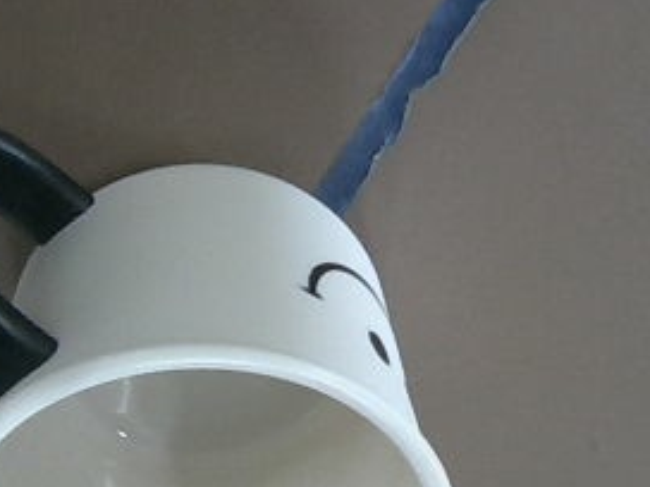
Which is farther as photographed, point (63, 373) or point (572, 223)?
point (572, 223)

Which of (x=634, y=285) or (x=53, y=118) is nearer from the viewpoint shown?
(x=53, y=118)

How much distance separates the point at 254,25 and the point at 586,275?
0.105m

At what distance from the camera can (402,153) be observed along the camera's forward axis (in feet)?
0.840

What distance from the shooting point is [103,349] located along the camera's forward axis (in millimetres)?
185

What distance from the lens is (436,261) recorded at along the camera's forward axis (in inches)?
10.64

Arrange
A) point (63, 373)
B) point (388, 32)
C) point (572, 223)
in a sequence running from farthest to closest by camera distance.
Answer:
point (572, 223)
point (388, 32)
point (63, 373)

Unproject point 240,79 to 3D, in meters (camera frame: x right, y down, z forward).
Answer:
(-0.018, -0.036, 0.244)

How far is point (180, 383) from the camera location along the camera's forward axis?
26.3 centimetres

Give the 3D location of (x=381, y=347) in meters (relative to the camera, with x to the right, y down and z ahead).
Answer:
(0.011, 0.020, 0.215)

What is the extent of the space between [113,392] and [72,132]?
0.201 ft

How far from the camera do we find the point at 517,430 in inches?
11.71

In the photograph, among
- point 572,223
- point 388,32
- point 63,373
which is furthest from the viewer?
point 572,223

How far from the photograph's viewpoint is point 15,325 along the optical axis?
186 millimetres

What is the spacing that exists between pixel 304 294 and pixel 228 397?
0.213 ft

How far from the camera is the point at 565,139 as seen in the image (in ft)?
0.845

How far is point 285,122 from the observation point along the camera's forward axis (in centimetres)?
25.0

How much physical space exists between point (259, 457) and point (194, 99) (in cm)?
8.6

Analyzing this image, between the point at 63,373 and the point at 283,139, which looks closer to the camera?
the point at 63,373

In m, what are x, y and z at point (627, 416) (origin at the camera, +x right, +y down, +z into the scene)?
(0.082, 0.047, 0.299)

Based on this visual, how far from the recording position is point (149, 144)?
0.250m

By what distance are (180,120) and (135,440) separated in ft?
0.253

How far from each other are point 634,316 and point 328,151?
0.306 feet
